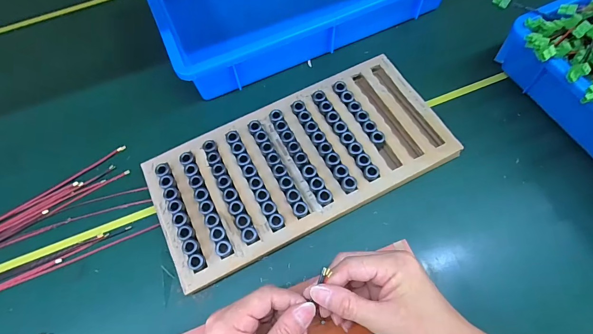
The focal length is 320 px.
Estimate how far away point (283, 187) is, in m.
0.393
